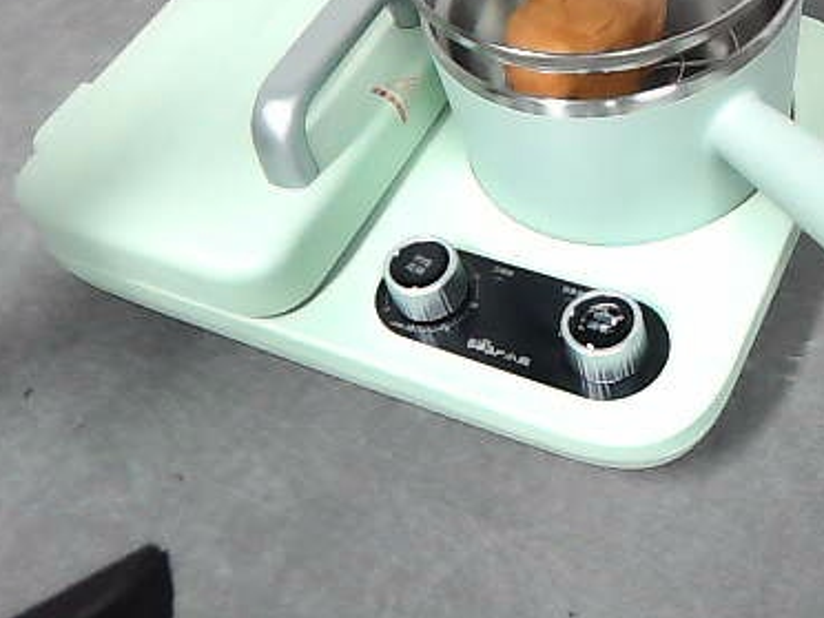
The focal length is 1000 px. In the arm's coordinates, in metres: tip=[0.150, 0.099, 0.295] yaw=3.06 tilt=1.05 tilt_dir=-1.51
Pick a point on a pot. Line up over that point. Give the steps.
Pot: at (616, 165)
Going straight down, the gripper lands: below the image
Gap right in the image ≈ -0.004 m
Gap up in the image ≈ 0.242 m
Image right, in the arm's axes = (cos(yaw), sin(yaw)) = (cos(3.06), sin(3.06)) = (-0.997, 0.082)
Image up, in the arm's axes = (-sin(yaw), cos(yaw)) = (-0.082, -0.997)
Move = gap right * image right + gap up * image up = -0.004 * (-0.997, 0.082) + 0.242 * (-0.082, -0.997) = (-0.016, -0.242) m
Target = tip + move = (0.150, 0.099) + (-0.016, -0.242) = (0.134, -0.143) m
Length of the move = sqrt((-0.016)^2 + (-0.242)^2) = 0.243 m
Lined up to begin with (within 0.02 m)? 0.243 >= 0.02, so no
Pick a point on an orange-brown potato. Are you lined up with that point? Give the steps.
Orange-brown potato: at (588, 12)
Going straight down, the gripper lands: below the image
Gap right in the image ≈ -0.008 m
Gap up in the image ≈ 0.296 m
Image right, in the arm's axes = (cos(yaw), sin(yaw)) = (cos(3.06), sin(3.06)) = (-0.997, 0.082)
Image up, in the arm's axes = (-sin(yaw), cos(yaw)) = (-0.082, -0.997)
Move = gap right * image right + gap up * image up = -0.008 * (-0.997, 0.082) + 0.296 * (-0.082, -0.997) = (-0.016, -0.296) m
Target = tip + move = (0.150, 0.099) + (-0.016, -0.296) = (0.134, -0.197) m
Length of the move = sqrt((-0.016)^2 + (-0.296)^2) = 0.296 m
Lined up (within 0.02 m)? 0.296 >= 0.02, so no
